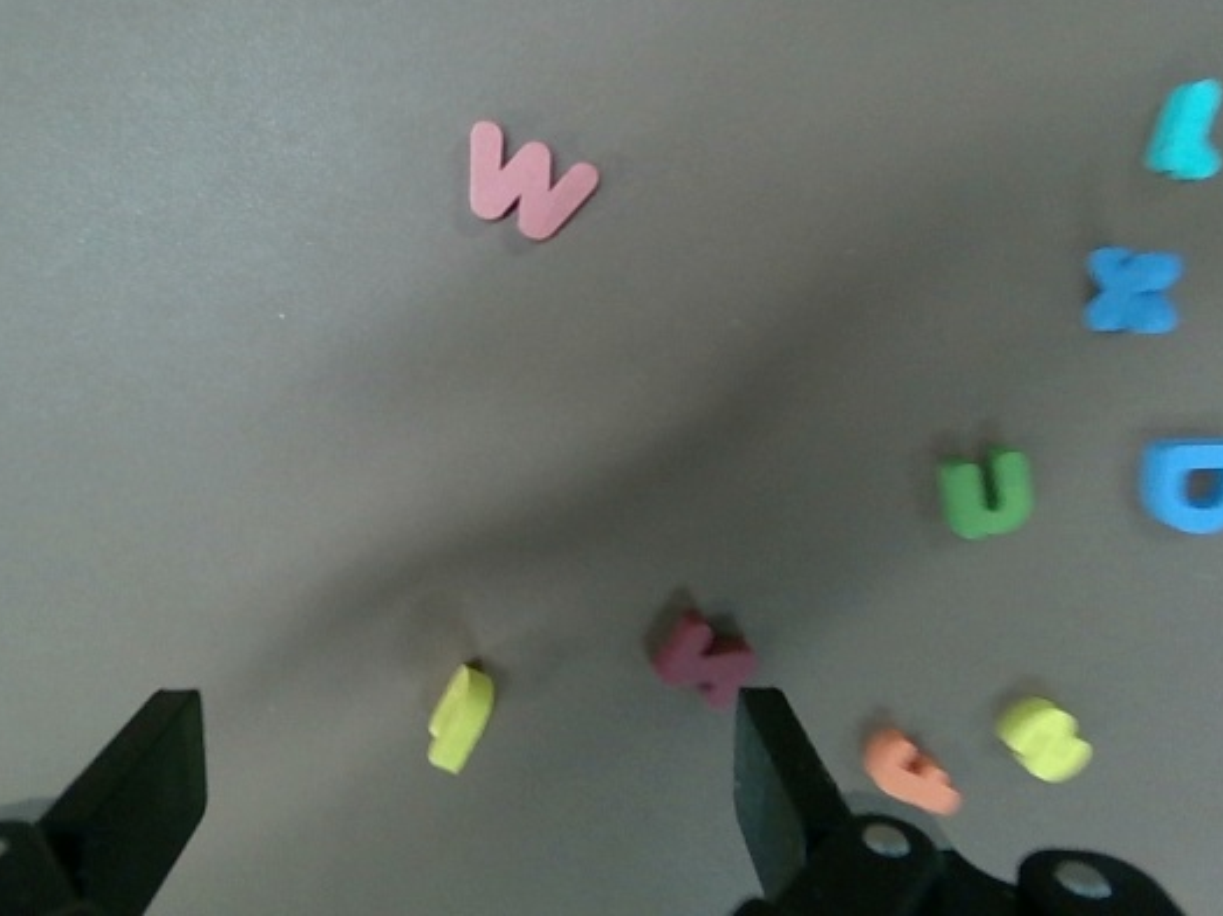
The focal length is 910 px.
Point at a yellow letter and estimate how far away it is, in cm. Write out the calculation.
Pixel: (462, 714)
Opposite edges: (435, 764), (486, 670)
Apparent span = sqrt((486 - 435)**2 + (764 - 670)**2) = 107 px
True span ~ 2.9 cm
Distance = focal length * true span / apparent span = 910 * 2.9 / 107 = 24.7 cm
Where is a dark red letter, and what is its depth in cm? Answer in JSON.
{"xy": [704, 656], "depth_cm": 26.6}
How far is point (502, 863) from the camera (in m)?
0.278
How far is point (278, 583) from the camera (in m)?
0.258
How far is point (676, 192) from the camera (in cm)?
25.2
